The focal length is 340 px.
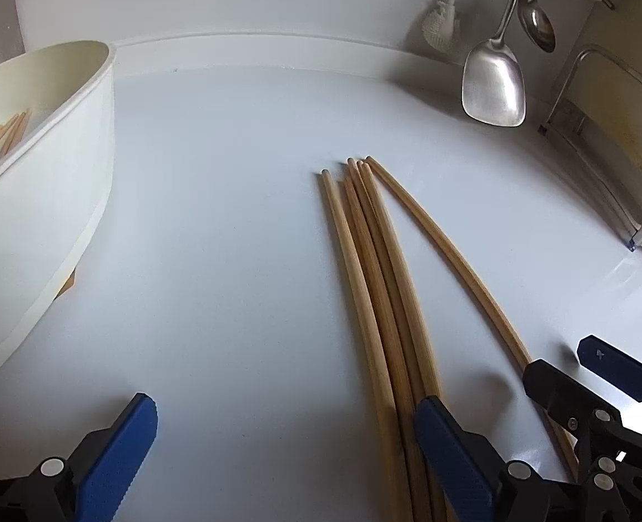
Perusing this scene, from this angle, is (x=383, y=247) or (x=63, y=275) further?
(x=383, y=247)

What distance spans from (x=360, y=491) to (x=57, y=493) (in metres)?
0.10

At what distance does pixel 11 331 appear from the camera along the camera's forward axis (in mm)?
88

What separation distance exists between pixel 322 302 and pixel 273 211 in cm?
6.1

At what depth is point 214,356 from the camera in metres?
0.12

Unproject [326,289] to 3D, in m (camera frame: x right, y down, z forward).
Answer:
(0.002, 0.013, 0.152)

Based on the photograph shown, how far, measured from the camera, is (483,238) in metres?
0.20

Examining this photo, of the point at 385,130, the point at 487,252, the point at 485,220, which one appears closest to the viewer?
the point at 487,252

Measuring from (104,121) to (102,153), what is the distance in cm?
1.6

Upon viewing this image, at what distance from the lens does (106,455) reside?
2.53 inches

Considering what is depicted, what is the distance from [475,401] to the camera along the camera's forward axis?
128mm

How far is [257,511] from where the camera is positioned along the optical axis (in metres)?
0.09

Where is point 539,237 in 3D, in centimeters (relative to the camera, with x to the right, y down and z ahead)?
(16.3, -2.2, 21.6)

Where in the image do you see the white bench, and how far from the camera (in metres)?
[231, 277], 0.147 metres

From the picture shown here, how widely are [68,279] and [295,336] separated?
10.9cm

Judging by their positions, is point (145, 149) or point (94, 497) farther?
point (145, 149)

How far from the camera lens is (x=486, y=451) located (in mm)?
75

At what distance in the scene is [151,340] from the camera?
121mm
